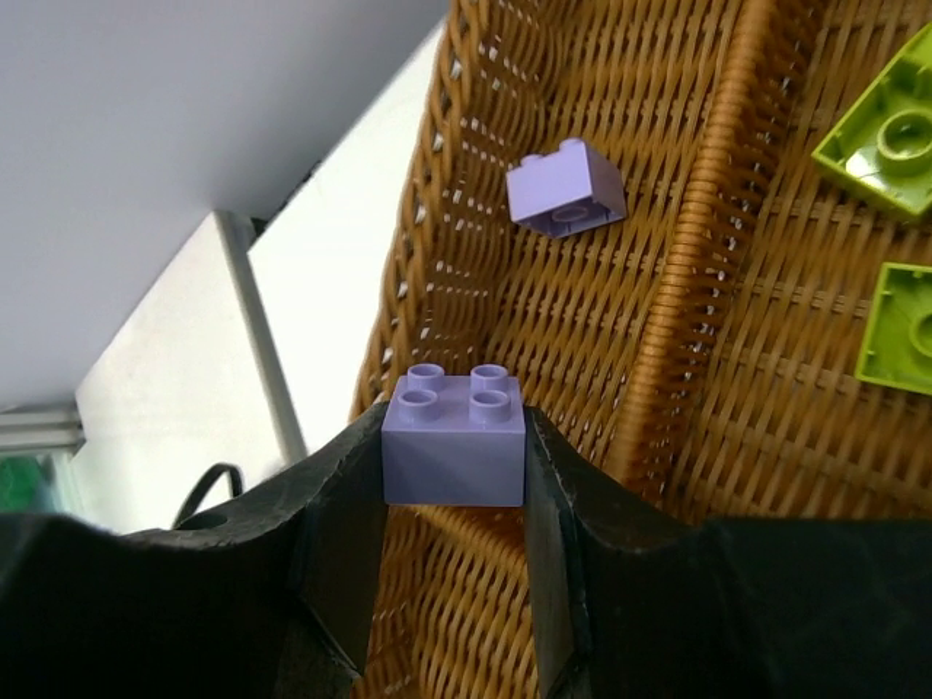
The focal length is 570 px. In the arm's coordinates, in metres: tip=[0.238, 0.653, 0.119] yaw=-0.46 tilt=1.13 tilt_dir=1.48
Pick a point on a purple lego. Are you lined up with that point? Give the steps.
Purple lego: at (452, 428)
Going straight down, the gripper lands at: (601, 418)
Gap right in the image ~ 0.017 m (measured in the arm's xy plane; from this camera angle, the point appears left of the landing spot)
Gap up in the image ~ -0.002 m
Image right, in the arm's axes = (cos(yaw), sin(yaw)) = (cos(-0.46), sin(-0.46)) = (0.896, -0.444)
Image up, in the arm's axes = (-sin(yaw), cos(yaw)) = (0.444, 0.896)
Move = gap right * image right + gap up * image up = 0.017 * (0.896, -0.444) + (-0.002) * (0.444, 0.896) = (0.014, -0.009) m
New position = tip + move = (0.238, 0.653) + (0.014, -0.009) = (0.252, 0.644) m
Distance to move = sqrt(0.014**2 + (-0.009)**2) = 0.017 m
Lined up (within 0.02 m)? 0.017 < 0.02, so yes
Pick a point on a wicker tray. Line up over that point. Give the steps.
Wicker tray: at (685, 335)
Going straight down, the gripper lands at: (601, 418)
Gap right in the image ~ 0.044 m
Gap up in the image ~ 0.024 m
Image right, in the arm's axes = (cos(yaw), sin(yaw)) = (cos(-0.46), sin(-0.46)) = (0.896, -0.444)
Image up, in the arm's axes = (-sin(yaw), cos(yaw)) = (0.444, 0.896)
Move = gap right * image right + gap up * image up = 0.044 * (0.896, -0.444) + 0.024 * (0.444, 0.896) = (0.050, 0.002) m
New position = tip + move = (0.238, 0.653) + (0.050, 0.002) = (0.288, 0.655) m
Distance to move = sqrt(0.050**2 + 0.002**2) = 0.050 m
Lined up to begin with (within 0.02 m)? 0.050 >= 0.02, so no
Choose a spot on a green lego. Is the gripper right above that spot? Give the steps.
Green lego: at (894, 357)
Going straight down, the gripper lands at: (601, 418)
Gap right in the image ~ 0.093 m
Gap up in the image ~ 0.016 m
Image right, in the arm's axes = (cos(yaw), sin(yaw)) = (cos(-0.46), sin(-0.46)) = (0.896, -0.444)
Image up, in the arm's axes = (-sin(yaw), cos(yaw)) = (0.444, 0.896)
Move = gap right * image right + gap up * image up = 0.093 * (0.896, -0.444) + 0.016 * (0.444, 0.896) = (0.090, -0.027) m
New position = tip + move = (0.238, 0.653) + (0.090, -0.027) = (0.328, 0.626) m
Distance to move = sqrt(0.090**2 + (-0.027)**2) = 0.094 m
Lined up (within 0.02 m)? 0.094 >= 0.02, so no
